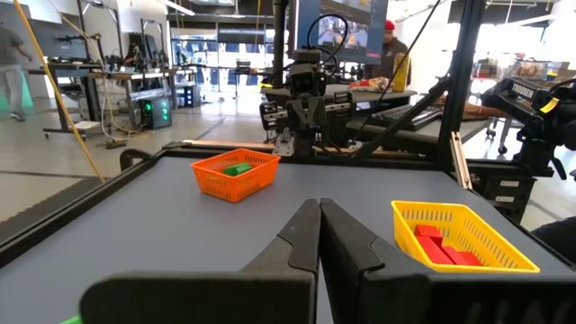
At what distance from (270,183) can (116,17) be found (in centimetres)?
473.8

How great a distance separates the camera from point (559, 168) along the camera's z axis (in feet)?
2.419

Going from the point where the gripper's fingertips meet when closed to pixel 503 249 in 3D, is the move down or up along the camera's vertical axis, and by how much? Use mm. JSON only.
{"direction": "down", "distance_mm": 81}

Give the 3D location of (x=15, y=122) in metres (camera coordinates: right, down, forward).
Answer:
(-4.140, -0.636, 4.347)

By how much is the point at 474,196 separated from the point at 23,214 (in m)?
2.785

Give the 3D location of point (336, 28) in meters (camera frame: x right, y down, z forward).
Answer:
(0.192, -0.576, 1.223)

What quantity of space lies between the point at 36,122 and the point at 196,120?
7.914 feet

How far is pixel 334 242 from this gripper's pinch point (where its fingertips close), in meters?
0.032

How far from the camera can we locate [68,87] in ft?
13.018

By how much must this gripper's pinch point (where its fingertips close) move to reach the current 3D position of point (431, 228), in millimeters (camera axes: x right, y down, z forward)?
(190, 71, 302)

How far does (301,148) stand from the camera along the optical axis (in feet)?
2.507

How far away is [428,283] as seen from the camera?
1.36 inches

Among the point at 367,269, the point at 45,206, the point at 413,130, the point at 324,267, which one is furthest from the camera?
the point at 45,206

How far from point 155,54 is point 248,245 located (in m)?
4.637

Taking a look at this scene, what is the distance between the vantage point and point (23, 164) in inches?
118.81

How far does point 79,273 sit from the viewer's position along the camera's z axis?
1.136 feet

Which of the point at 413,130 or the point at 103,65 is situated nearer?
the point at 413,130

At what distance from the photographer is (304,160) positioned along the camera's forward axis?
29.84 inches

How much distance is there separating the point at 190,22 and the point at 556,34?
4888 millimetres

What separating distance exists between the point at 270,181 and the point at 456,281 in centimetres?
58.2

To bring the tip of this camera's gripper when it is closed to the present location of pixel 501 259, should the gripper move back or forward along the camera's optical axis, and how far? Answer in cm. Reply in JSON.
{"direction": "forward", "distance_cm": 22.7}

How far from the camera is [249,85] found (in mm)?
4857

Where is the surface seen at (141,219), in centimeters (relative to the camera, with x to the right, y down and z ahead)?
(-24.0, 8.7, 46.7)

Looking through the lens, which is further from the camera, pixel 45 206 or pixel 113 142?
pixel 113 142

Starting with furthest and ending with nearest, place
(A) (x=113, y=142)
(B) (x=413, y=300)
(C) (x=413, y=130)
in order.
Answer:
1. (A) (x=113, y=142)
2. (C) (x=413, y=130)
3. (B) (x=413, y=300)

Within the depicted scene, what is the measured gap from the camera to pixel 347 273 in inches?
2.64

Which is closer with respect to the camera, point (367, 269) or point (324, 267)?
point (367, 269)
